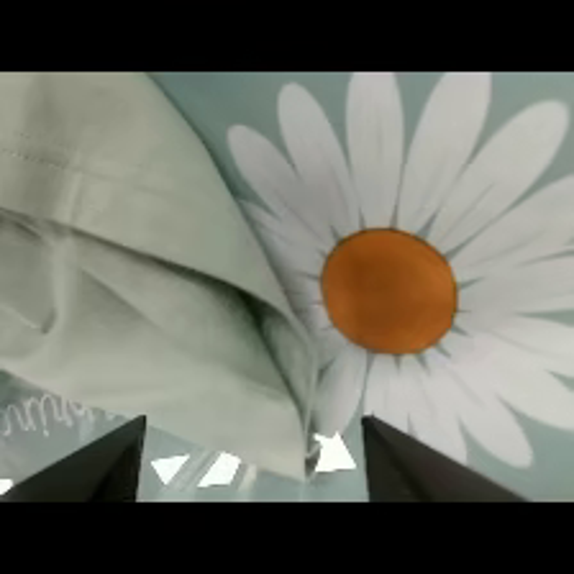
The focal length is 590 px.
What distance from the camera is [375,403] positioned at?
18.2 centimetres

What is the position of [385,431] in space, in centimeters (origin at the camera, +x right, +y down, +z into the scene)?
(4.2, 3.4, 18.0)

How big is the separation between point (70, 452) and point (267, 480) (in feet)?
0.348

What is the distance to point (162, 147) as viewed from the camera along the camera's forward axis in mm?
173

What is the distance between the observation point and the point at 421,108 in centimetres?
13.7

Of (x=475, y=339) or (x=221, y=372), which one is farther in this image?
(x=221, y=372)

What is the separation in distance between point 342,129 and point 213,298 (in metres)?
0.065

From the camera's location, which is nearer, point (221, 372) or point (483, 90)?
point (483, 90)

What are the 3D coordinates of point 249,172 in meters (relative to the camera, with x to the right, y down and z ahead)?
(0.000, -0.042, 0.166)

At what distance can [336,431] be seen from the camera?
7.69 inches

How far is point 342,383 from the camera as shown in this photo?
0.606ft

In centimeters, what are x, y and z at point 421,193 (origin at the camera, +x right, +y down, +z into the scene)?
(4.3, -3.1, 14.6)

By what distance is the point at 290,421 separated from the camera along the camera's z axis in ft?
0.641

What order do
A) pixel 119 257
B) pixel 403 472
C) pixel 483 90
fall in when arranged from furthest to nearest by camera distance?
pixel 119 257
pixel 403 472
pixel 483 90

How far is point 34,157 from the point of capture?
20.0 centimetres

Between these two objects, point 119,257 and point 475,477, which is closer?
point 475,477

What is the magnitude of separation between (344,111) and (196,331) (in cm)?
8.2

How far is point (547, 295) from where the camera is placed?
5.61 inches

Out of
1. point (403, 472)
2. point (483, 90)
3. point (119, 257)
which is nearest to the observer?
point (483, 90)

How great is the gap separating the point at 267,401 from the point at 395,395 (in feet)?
0.138

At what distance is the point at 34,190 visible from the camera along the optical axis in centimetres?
20.3

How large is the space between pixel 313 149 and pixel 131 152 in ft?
0.192
